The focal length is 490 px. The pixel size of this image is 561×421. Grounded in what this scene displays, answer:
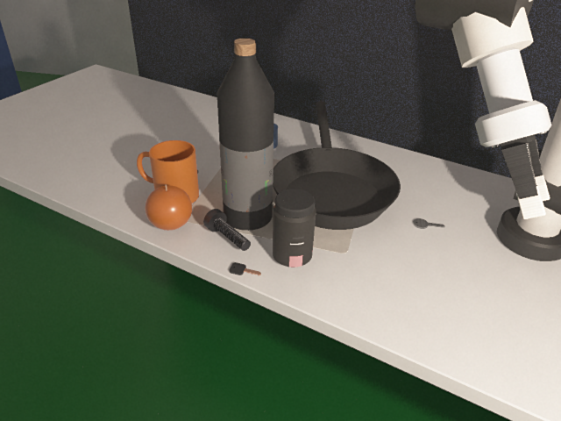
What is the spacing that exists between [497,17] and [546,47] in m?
0.68

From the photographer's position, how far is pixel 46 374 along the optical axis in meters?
1.66

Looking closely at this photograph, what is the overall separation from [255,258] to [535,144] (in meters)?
0.44

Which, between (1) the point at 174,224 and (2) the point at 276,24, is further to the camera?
(2) the point at 276,24

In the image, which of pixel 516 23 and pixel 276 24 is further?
pixel 276 24

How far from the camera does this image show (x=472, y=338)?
26.59 inches

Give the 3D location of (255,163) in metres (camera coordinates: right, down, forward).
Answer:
(-0.040, -0.074, 0.778)

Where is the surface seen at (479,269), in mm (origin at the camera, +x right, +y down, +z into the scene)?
(319, 95, 788)

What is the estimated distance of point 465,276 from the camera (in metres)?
0.77

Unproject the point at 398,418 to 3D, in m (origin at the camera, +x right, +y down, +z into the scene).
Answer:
(0.375, 0.663, 1.564)

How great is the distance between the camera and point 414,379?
1683 mm

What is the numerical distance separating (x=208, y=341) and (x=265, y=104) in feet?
4.13

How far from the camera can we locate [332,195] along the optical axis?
3.088 feet

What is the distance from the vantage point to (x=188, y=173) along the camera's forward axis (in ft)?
2.87

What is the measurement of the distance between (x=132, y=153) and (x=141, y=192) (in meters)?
0.16

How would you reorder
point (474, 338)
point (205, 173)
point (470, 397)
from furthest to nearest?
point (205, 173)
point (474, 338)
point (470, 397)

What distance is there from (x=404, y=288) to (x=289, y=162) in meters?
0.36

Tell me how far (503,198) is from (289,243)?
475mm

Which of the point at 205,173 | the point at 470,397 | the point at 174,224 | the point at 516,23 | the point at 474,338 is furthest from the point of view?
the point at 205,173

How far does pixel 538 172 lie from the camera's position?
1.788 ft

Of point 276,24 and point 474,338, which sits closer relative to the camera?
point 474,338

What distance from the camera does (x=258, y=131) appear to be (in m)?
0.75

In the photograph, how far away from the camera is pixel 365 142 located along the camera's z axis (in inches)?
44.40
